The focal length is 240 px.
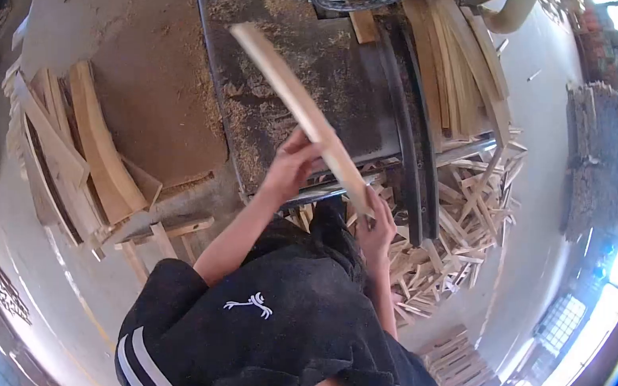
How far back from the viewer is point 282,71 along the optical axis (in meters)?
0.43

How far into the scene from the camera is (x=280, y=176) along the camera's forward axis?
444 mm

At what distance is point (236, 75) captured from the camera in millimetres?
469

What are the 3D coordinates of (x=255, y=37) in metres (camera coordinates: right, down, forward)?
(-0.105, -0.319, 0.420)

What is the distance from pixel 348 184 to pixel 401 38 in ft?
1.32

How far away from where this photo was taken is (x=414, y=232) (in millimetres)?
603

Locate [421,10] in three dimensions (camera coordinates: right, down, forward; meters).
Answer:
(0.319, -0.487, 0.472)

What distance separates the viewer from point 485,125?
0.54 m

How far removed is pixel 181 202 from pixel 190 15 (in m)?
1.11

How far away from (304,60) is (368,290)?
0.54 metres

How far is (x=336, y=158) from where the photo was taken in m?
0.45

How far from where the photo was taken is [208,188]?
1328mm

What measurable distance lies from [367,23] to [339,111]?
0.23m

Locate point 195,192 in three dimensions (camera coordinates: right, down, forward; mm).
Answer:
(-655, 2, 1301)

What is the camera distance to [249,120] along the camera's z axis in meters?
0.50

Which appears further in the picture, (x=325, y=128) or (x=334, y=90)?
(x=334, y=90)

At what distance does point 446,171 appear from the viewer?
97.3 cm

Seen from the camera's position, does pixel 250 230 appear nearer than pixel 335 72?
Yes

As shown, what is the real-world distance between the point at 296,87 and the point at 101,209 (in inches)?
20.19

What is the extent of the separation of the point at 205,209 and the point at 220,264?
106.4 cm

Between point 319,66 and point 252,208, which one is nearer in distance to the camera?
point 252,208
